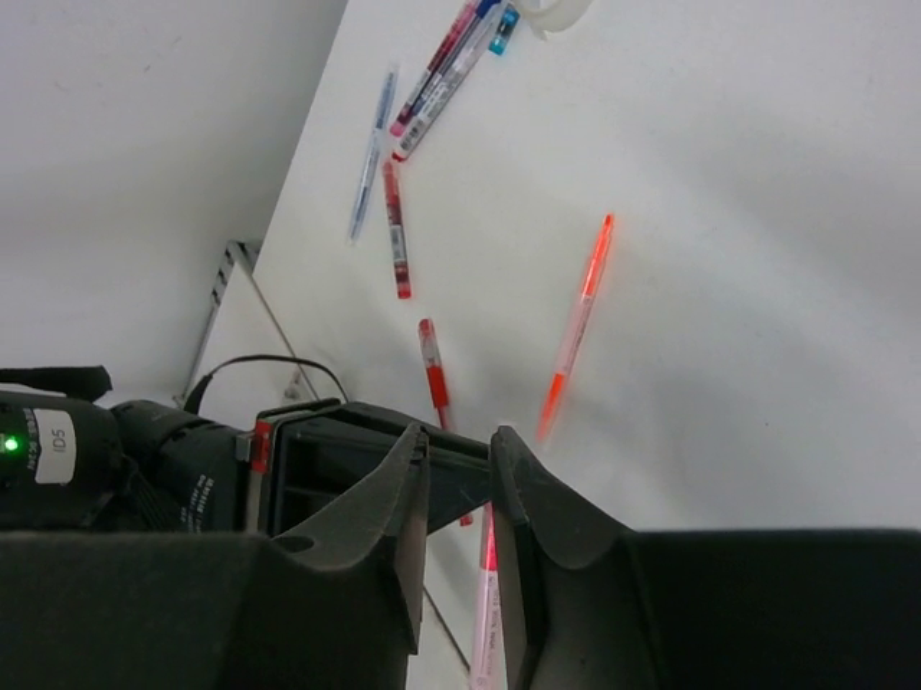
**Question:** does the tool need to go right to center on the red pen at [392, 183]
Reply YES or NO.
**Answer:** NO.

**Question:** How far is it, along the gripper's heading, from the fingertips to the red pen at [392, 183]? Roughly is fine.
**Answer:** 32 cm.

